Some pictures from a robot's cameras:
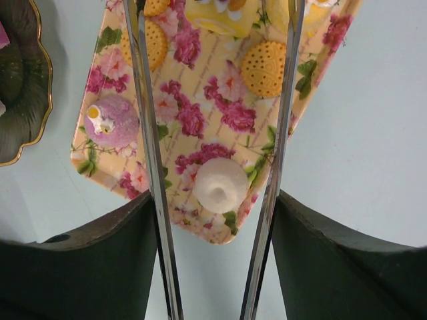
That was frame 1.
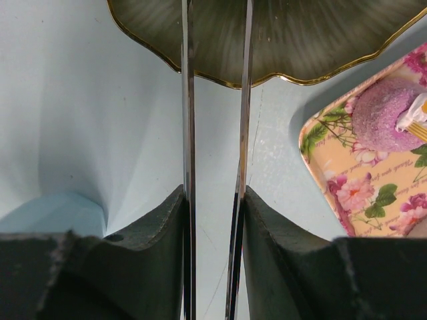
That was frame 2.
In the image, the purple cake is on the right.
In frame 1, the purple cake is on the left.
